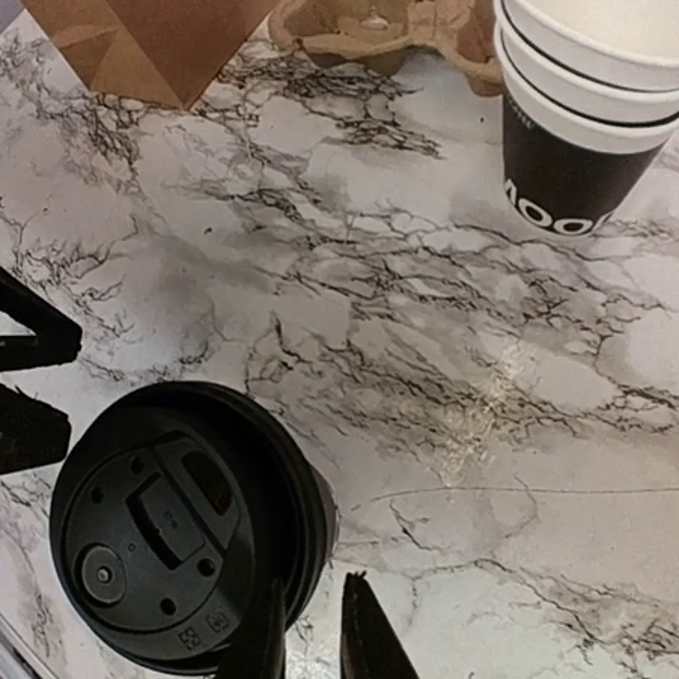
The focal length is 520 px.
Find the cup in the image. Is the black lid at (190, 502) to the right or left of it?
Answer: left
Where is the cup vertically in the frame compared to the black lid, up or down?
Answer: up
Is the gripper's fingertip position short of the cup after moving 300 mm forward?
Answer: nope
